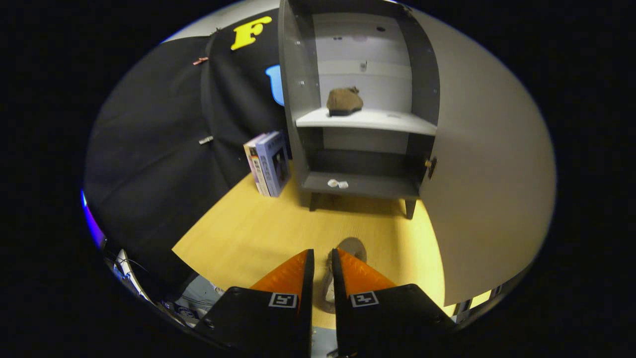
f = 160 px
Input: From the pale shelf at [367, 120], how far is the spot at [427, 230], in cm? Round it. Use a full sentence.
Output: The Euclidean distance from the pale shelf at [367, 120] to the spot at [427, 230] measures 40 cm.
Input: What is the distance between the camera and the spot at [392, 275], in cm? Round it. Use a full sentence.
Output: In this image, the depth of the spot at [392, 275] is roughly 31 cm.
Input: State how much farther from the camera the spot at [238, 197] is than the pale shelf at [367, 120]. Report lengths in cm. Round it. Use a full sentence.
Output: The spot at [238, 197] sits deeper in the scene than the pale shelf at [367, 120], by 30 cm.
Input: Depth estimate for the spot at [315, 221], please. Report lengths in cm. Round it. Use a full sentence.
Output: The distance between the lens and the spot at [315, 221] is 49 cm.
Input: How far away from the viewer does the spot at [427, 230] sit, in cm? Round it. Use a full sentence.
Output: The z-distance from the camera to the spot at [427, 230] is 40 cm.
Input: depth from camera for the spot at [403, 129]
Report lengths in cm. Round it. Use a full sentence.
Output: Looking through the camera, the spot at [403, 129] is about 29 cm away.
